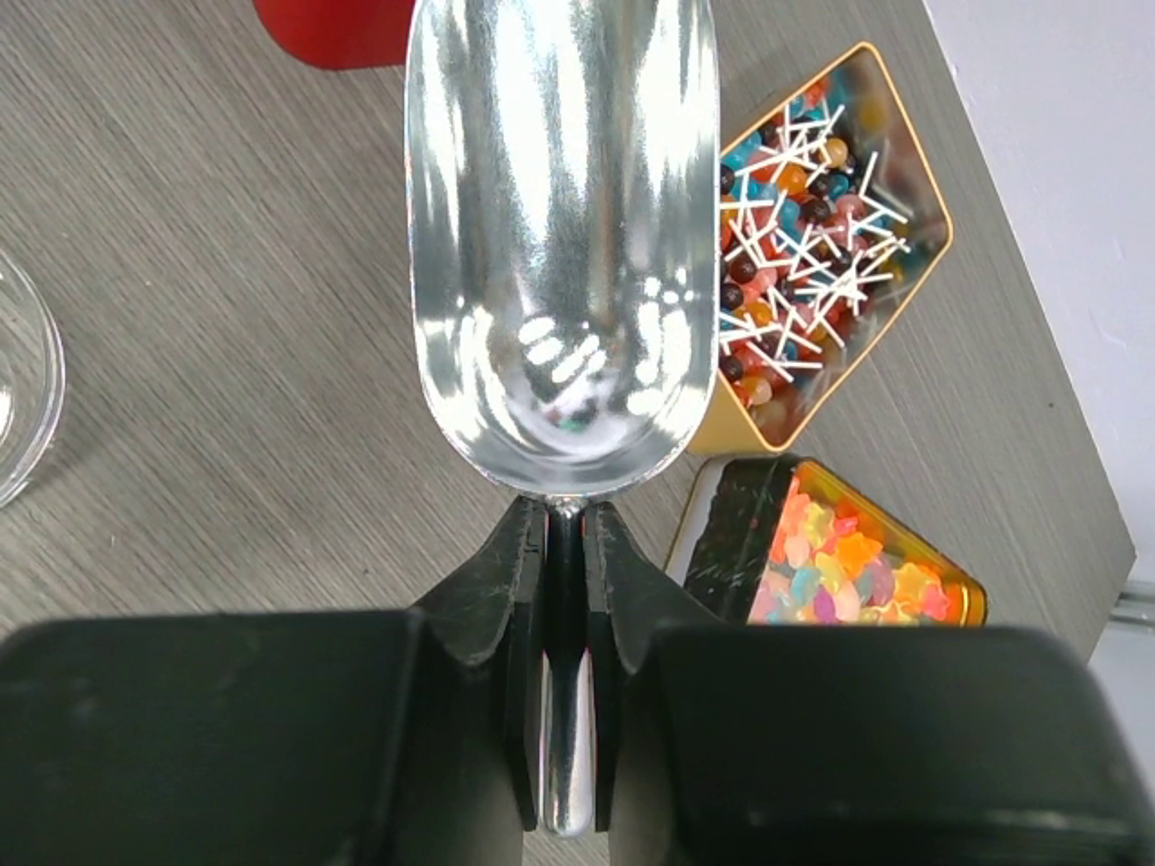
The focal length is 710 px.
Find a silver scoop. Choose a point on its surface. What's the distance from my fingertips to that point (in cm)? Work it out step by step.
Where the fingertips would meet: pixel (566, 518), depth ~ 14.9 cm
Silver scoop: pixel (563, 116), depth ~ 12.0 cm
Forward = object depth - fingertip depth = 12.0 - 14.9 = -2.9 cm
Right of the fingertips ~ 0.0 cm
Down from the fingertips ~ -7.2 cm
Straight-line distance = sqrt(forward**2 + right**2 + down**2) = sqrt((-2.9)**2 + 0.0**2 + (-7.2)**2) = 7.8 cm
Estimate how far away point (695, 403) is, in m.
0.134
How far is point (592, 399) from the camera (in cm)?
13.1
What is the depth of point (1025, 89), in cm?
44.7
